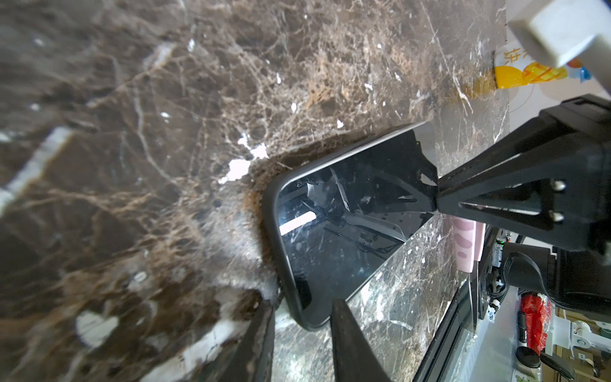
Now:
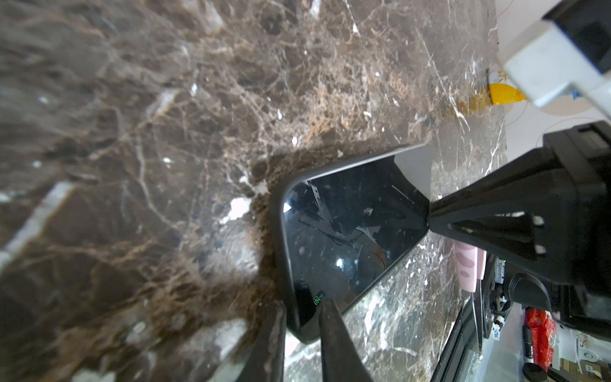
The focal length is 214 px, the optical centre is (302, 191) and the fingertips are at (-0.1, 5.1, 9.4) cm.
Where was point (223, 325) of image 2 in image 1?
[222, 282]
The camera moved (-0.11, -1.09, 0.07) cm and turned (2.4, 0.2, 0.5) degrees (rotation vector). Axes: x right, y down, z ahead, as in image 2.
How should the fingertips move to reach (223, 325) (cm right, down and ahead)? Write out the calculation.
Match in image 1: (222, 282)
Lens distortion: small
Without the rotation = (222, 282) rotated by (-2.4, -0.2, -0.5) degrees = (220, 294)
Parallax in y = 294 - 325 = -31 px
Pixels from centre = 294 - 191 = 103 px
Depth = (focal length * move down - pixels from centre * move ahead) / parallax = (214 * (-1.09) - 103 * 0.07) / (-31) = (-233.26 - 7.21) / (-31) = -240.47 / (-31) = 7.8 cm
Right of the camera ≈ -2.9 cm
Down from the camera ≈ 4.5 cm
From the fingertips = (right, down, depth) - fingertips = (-2.9, 4.5, 7.8) - (-0.1, 5.1, 9.4) = (-2.8, -0.6, -1.6) cm
Would closing now pinch that exact spot? maybe
